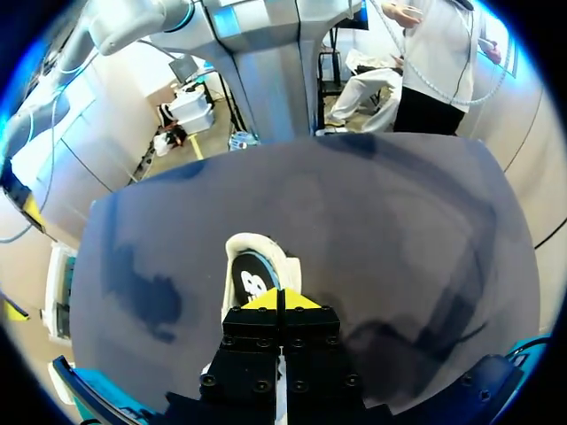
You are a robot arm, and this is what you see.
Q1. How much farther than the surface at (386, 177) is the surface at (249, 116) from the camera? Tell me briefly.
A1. Around 381 mm, I think.

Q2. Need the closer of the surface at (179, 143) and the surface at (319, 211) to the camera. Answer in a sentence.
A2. That's the surface at (319, 211).

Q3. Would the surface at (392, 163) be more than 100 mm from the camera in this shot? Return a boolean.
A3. true

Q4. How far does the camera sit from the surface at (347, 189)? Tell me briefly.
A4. Roughly 336 mm from the viewpoint.

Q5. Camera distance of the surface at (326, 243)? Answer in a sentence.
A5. It's about 293 mm away.

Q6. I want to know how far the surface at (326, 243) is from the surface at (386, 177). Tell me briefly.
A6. roughly 192 mm

